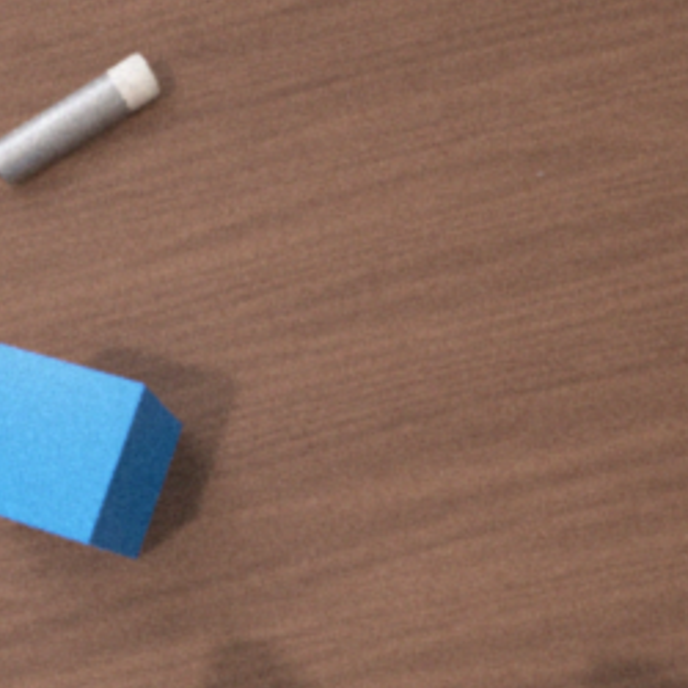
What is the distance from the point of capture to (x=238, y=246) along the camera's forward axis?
0.221 m

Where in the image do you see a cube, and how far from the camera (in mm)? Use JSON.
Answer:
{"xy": [64, 449], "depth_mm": 175}

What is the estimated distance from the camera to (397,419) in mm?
205

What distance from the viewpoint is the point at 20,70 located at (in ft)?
0.794

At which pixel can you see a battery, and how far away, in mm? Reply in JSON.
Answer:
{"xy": [72, 119], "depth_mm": 225}

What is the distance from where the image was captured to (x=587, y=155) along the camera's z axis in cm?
22.2

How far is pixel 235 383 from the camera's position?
211mm
